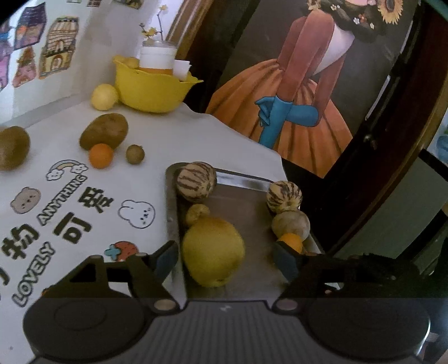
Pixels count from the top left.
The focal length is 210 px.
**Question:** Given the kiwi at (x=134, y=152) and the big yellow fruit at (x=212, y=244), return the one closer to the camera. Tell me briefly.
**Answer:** The nearer one is the big yellow fruit.

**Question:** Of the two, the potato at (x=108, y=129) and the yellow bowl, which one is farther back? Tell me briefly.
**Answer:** The yellow bowl is farther.

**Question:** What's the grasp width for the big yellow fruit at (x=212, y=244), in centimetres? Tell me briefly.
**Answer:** It measures about 5.1 centimeters.

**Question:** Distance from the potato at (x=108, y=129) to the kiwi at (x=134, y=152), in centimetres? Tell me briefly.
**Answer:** I'd say 5.0 centimeters.

